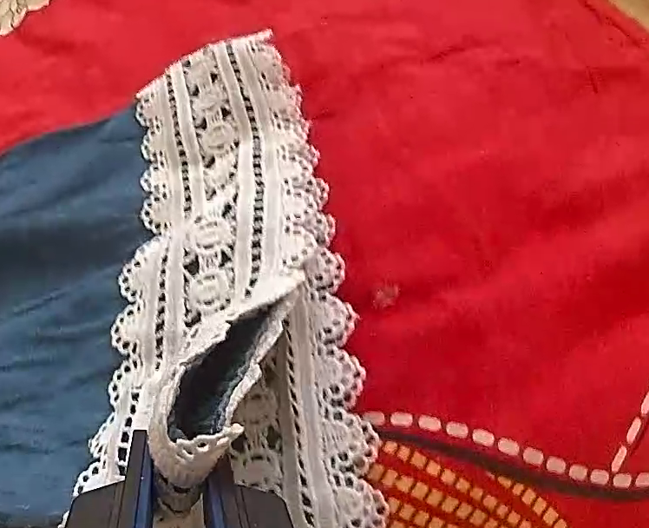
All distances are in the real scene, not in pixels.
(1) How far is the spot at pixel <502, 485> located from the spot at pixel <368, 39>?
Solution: 19.8 cm
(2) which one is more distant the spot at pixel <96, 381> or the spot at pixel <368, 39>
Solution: the spot at pixel <368, 39>
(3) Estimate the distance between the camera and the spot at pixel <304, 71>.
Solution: 24.2 cm
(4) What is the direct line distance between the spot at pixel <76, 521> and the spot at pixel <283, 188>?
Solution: 13.2 cm
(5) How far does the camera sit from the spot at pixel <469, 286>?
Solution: 16.8 cm
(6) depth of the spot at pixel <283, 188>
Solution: 18.4 cm
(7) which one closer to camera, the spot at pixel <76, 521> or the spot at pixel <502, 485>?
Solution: the spot at pixel <76, 521>
